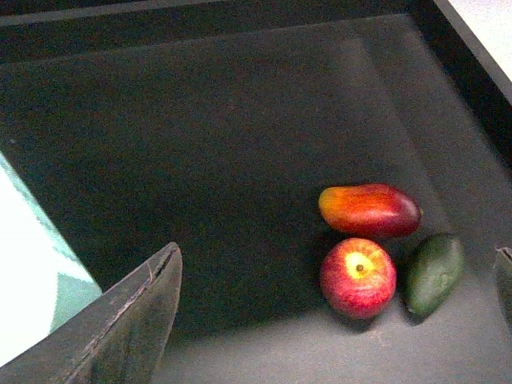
If I wanted my jaws lined up with the red apple, how far would I slide sideways? In centimetres, please. Return JSON. Use signs: + is right.

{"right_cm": 4.5}

If I wanted my jaws lined up with the dark green avocado-like fruit at (431, 273), how far would I slide sideways? In centimetres, please. Return JSON. Count right as positive.

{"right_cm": 12.6}

If I wanted my jaws lined up with the red-orange oblong fruit at (370, 209), how far would I slide sideways? In centimetres, please. Return JSON. Use signs: + is right.

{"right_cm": 6.8}

At what distance from the camera does the red-orange oblong fruit at (370, 209) appear? In centimetres, please. Return JSON.

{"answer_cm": 45.3}

Along the approach axis only, how far from the fingertips to the red apple? In centimetres, please. Return JSON.

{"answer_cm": 20.7}

